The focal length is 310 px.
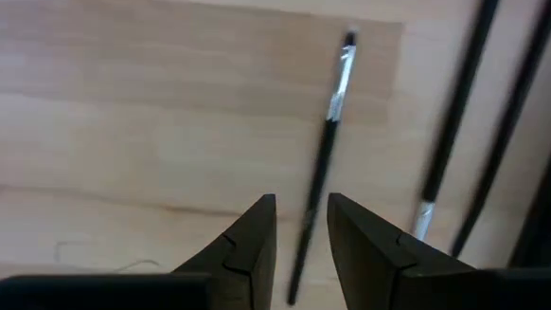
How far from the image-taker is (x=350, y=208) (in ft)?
0.302

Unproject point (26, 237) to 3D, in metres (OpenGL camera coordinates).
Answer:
(-0.136, -0.045, -0.166)

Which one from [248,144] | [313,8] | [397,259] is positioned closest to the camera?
[397,259]

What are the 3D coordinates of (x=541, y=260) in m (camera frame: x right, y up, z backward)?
(0.132, -0.052, -0.150)

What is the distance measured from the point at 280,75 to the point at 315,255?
0.317ft

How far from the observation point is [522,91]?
0.441 feet

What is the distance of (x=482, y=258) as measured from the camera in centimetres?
16.3

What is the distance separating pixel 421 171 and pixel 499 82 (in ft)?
0.167

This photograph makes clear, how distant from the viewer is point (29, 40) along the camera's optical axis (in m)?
0.136

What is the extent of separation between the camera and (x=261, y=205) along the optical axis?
9.5 centimetres

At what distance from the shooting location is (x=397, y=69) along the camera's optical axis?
13.6 centimetres

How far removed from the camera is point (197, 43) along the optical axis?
0.446 feet

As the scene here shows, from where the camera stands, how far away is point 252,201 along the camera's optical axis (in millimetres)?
157

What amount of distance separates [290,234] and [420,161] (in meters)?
0.075

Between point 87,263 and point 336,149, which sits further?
point 87,263

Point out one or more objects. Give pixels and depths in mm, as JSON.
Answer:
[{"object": "thin dark brush", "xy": [323, 160], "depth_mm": 149}]

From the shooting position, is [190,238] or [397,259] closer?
[397,259]

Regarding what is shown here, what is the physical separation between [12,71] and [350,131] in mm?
158
